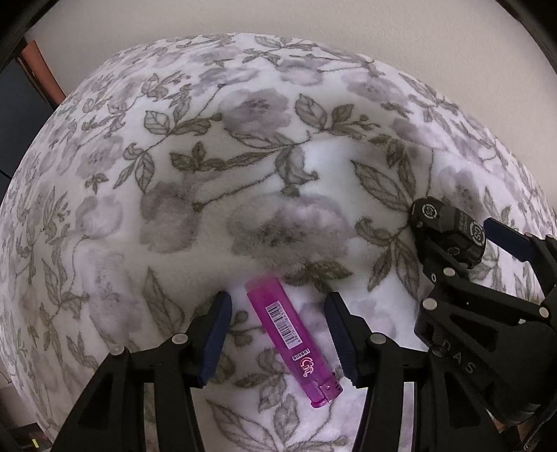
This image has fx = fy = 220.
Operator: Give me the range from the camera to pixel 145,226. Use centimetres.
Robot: About 13.7cm.
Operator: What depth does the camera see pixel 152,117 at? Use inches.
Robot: About 7.0in.
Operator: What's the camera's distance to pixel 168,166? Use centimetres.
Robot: About 15.4cm.
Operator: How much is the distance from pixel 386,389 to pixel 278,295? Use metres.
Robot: About 0.076m.
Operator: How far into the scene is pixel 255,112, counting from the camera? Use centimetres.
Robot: About 17.2cm.
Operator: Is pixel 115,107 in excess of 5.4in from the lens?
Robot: Yes.
